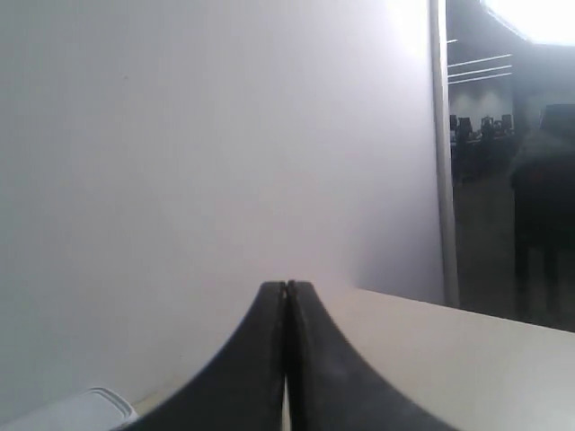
Depth-wise, the surface at (391, 47) exceeds the surface at (368, 385) by 113.1 cm.
As for the surface at (224, 254) and the surface at (357, 396), the farther away is the surface at (224, 254).
The surface at (62, 321) has a depth from the camera of 63.9 cm.
The z-distance from the camera to the surface at (301, 363) is 9.1 cm.
The depth of the surface at (414, 209) is 132.9 cm.
Measured point to point, the surface at (391, 47) and the surface at (301, 363) are 122.5 cm apart.
